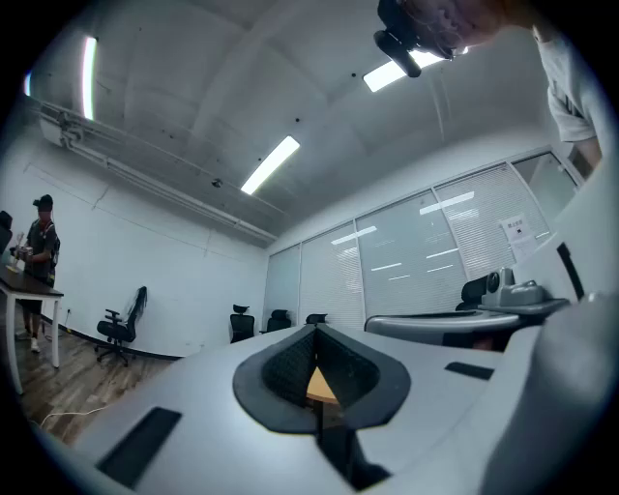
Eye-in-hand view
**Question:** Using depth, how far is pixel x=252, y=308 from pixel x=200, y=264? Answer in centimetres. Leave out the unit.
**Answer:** 137

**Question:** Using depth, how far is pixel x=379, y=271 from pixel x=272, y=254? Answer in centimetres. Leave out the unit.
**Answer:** 230

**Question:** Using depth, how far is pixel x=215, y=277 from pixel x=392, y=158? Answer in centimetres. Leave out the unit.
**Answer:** 369

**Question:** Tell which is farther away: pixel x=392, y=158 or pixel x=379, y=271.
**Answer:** pixel x=392, y=158

